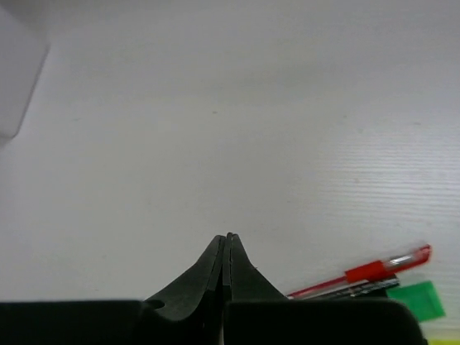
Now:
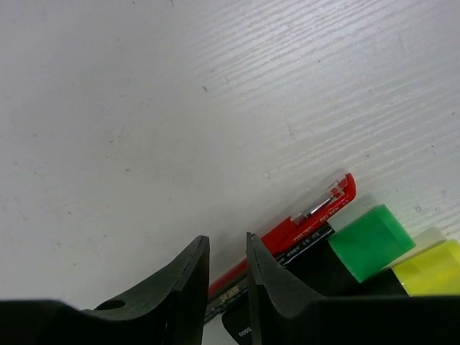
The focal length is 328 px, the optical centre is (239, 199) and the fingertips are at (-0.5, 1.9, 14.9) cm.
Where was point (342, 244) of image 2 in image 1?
[397, 294]
